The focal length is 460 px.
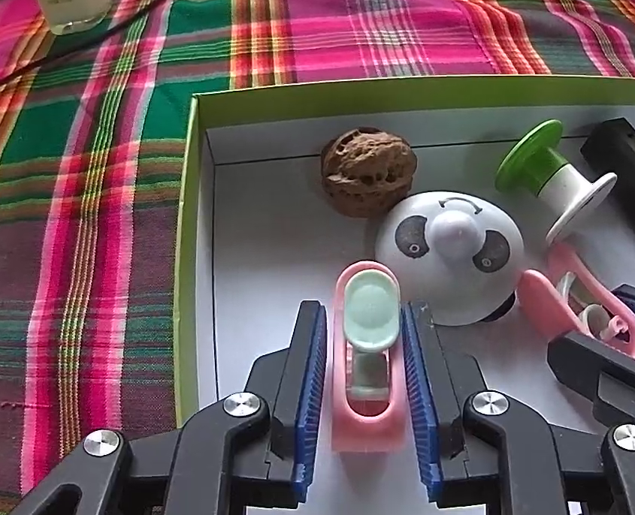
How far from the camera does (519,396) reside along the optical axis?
12.5 centimetres

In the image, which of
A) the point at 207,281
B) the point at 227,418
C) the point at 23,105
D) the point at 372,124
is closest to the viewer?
the point at 227,418

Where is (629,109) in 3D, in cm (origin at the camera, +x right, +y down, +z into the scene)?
(13.5, -6.1, 16.0)

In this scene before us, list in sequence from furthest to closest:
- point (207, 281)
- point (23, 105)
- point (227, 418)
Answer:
point (23, 105), point (207, 281), point (227, 418)

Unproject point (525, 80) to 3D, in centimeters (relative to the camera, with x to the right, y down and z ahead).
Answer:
(7.4, -6.2, 14.5)

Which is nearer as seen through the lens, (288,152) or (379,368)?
(379,368)

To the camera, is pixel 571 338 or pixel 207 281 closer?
pixel 571 338

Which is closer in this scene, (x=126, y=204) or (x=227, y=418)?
(x=227, y=418)

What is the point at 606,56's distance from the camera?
0.210m

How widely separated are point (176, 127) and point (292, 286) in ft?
0.282

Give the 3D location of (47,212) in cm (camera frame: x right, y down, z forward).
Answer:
(-10.7, -1.4, 16.0)

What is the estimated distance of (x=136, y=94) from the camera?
7.45 inches

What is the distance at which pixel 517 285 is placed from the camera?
13.1 cm

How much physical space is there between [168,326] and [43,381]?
4.9 cm

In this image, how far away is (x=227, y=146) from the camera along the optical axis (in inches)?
6.24

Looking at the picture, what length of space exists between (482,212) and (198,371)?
0.298 ft

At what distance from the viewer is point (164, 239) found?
0.504 feet

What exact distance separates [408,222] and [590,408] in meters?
0.083

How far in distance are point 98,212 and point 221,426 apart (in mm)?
114

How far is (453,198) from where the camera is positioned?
133 millimetres

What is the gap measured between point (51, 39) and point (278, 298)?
21.6 cm

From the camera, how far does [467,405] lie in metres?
0.079

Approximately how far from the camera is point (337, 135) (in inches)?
6.30
